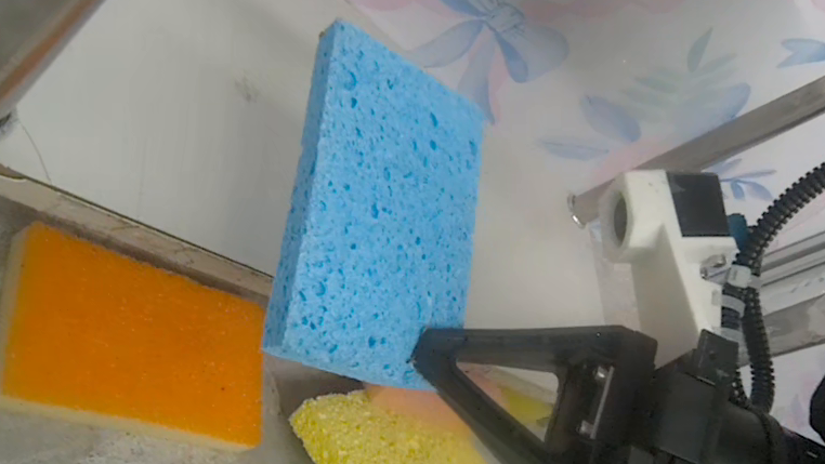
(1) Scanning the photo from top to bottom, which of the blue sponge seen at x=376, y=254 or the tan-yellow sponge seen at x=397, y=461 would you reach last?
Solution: the tan-yellow sponge
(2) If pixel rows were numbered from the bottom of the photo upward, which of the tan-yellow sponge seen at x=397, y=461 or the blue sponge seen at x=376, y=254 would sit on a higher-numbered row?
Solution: the blue sponge
